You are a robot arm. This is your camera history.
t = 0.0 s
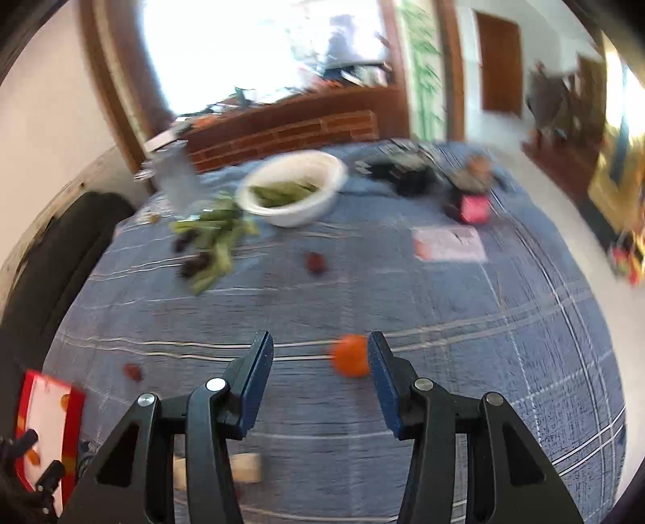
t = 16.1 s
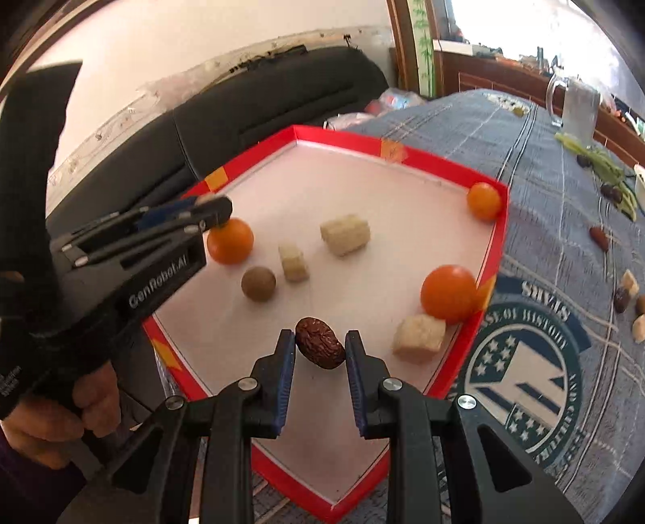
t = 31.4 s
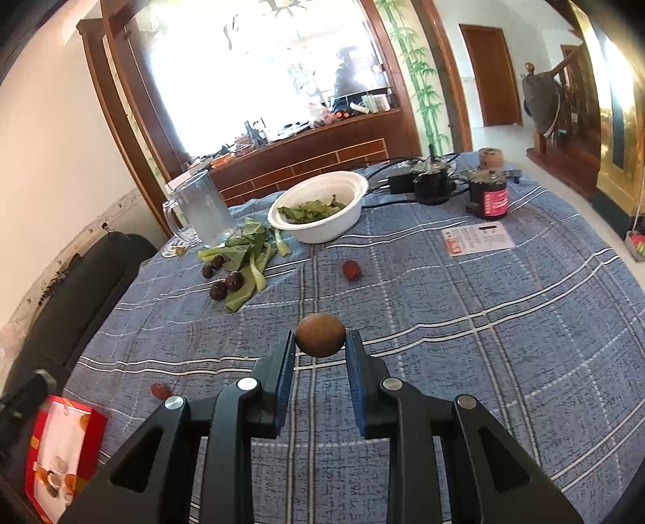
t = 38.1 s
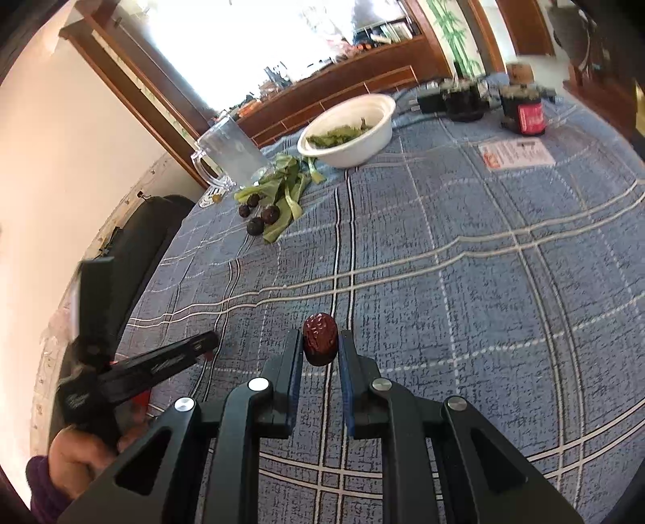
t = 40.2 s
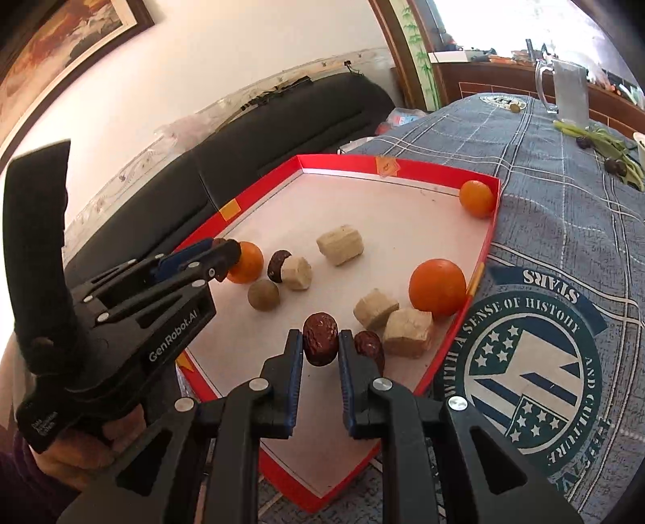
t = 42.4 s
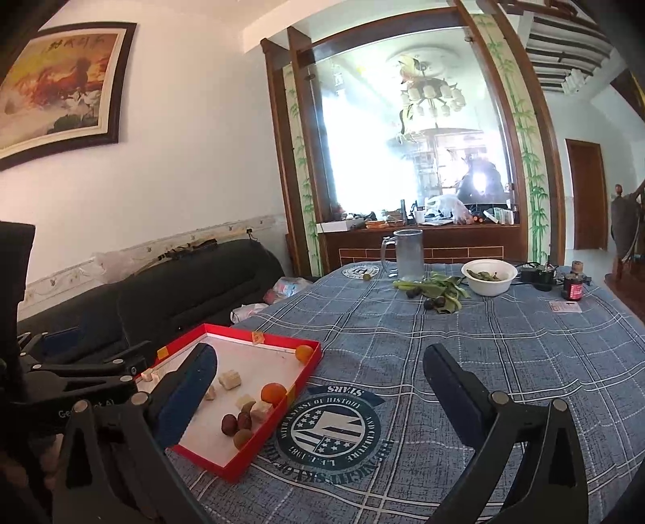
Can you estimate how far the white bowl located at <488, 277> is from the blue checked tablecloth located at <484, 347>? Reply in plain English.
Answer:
The white bowl located at <488, 277> lies at a distance from the blue checked tablecloth located at <484, 347> of about 24.9 centimetres.
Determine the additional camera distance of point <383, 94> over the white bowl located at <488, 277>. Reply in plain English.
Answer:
Measured from the camera, point <383, 94> sits behind the white bowl located at <488, 277> by 72.9 centimetres.
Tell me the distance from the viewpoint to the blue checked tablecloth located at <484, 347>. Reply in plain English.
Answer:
The estimated depth of the blue checked tablecloth located at <484, 347> from the camera is 32.0 centimetres.
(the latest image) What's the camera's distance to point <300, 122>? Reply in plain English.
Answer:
Point <300, 122> appears at a camera distance of 144.9 centimetres.
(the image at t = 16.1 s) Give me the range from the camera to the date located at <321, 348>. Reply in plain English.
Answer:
The camera is separated from the date located at <321, 348> by 11.1 centimetres.
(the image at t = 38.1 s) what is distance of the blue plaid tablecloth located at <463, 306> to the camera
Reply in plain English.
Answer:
Relative to the camera, the blue plaid tablecloth located at <463, 306> sits at a depth of 14.1 centimetres.
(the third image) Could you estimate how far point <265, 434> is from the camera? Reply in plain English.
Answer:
The range from the camera to point <265, 434> is 6.4 centimetres.
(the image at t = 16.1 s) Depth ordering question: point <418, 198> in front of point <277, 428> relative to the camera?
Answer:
no
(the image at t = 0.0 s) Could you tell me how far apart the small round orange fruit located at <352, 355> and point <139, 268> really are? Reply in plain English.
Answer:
A string stretched from the small round orange fruit located at <352, 355> to point <139, 268> would measure 39.7 centimetres.
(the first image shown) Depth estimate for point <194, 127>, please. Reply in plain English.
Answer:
Looking through the camera, point <194, 127> is about 87.2 centimetres away.
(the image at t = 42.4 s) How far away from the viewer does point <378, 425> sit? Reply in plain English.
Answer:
By my estimate, point <378, 425> is 23.3 centimetres from the camera.
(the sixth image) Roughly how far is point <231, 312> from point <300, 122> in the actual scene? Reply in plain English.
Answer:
The straight-line distance between point <231, 312> and point <300, 122> is 128.4 centimetres.
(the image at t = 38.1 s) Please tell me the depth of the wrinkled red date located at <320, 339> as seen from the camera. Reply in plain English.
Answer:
The camera sees the wrinkled red date located at <320, 339> at a depth of 11.3 centimetres.
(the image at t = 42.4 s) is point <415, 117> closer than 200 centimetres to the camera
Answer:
yes
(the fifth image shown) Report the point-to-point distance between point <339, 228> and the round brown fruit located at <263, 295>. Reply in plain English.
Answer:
Straight-line distance, point <339, 228> to the round brown fruit located at <263, 295>: 7.0 centimetres.
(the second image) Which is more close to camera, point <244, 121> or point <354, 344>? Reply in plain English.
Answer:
Point <244, 121> and point <354, 344> differ in depth, and the closer of them is point <354, 344>.
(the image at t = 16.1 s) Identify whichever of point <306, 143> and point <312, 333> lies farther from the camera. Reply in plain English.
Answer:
When point <306, 143> and point <312, 333> are compared by camera distance, the farther is point <306, 143>.
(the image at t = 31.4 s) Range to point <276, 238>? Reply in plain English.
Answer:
From the lens, point <276, 238> is about 39.0 centimetres away.
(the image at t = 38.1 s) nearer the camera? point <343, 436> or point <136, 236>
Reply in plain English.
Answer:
Out of point <343, 436> and point <136, 236>, closest to the camera is point <343, 436>.
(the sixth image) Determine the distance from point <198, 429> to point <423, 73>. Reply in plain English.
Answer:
distance from point <198, 429> to point <423, 73> is roughly 178.1 centimetres
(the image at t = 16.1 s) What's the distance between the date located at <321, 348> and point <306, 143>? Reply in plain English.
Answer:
The actual distance between the date located at <321, 348> and point <306, 143> is close to 26.2 centimetres.
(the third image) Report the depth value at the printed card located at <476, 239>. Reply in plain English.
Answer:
The estimated depth of the printed card located at <476, 239> from the camera is 24.5 centimetres.
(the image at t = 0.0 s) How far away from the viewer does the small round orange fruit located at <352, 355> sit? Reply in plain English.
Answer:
The image puts the small round orange fruit located at <352, 355> at a depth of 17.3 centimetres.
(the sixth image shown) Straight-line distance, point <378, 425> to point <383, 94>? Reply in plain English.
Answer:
In the real scene, point <378, 425> and point <383, 94> are separated by 165.5 centimetres, point to point.
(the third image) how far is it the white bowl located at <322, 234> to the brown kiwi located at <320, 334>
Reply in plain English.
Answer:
Between the white bowl located at <322, 234> and the brown kiwi located at <320, 334>, the distance is 21.4 centimetres.
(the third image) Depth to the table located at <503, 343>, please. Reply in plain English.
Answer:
Relative to the camera, the table located at <503, 343> sits at a depth of 15.0 centimetres.
